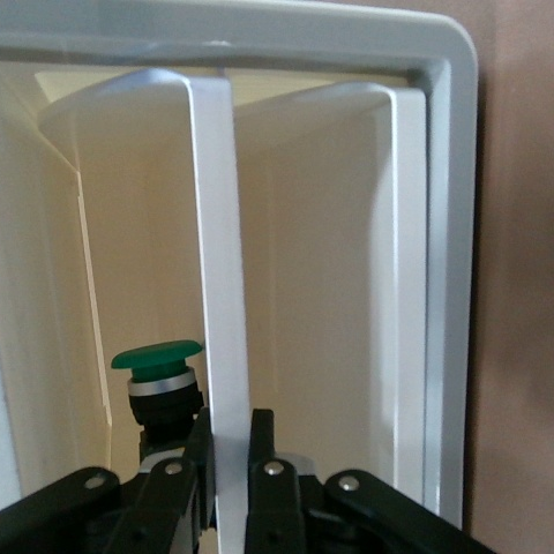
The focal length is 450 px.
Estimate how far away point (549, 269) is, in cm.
12.7
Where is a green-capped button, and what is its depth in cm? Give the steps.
Pixel: (152, 362)
Endpoints: (121, 369), (197, 354)
Size in pixels = √((197 − 121)² + (369 − 354)²) = 77 px
Physical size ≈ 3.1 cm
Depth = focal length × physical size / size in pixels = 450 × 3.1 / 77 = 18.1 cm
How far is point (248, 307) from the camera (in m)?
0.284
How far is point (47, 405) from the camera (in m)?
0.156
